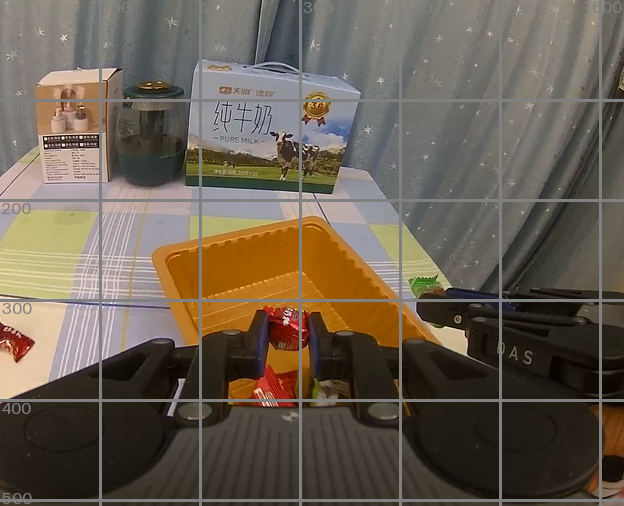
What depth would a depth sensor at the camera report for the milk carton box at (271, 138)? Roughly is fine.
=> 51 cm
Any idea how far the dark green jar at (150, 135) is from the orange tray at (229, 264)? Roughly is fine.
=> 27 cm
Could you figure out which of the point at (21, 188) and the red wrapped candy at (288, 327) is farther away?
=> the point at (21, 188)
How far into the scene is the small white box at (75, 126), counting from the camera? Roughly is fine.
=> 39 cm
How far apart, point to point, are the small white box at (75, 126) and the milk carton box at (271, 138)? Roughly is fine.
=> 33 cm
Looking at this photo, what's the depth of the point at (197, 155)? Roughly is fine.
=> 49 cm
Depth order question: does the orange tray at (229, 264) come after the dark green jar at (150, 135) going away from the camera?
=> no
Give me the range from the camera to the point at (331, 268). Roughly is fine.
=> 39 cm
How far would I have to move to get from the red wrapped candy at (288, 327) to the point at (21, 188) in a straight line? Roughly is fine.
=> 57 cm
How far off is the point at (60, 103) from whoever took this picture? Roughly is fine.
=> 35 cm
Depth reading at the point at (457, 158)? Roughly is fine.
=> 94 cm
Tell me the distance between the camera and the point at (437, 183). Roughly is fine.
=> 98 cm
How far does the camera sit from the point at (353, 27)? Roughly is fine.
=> 58 cm
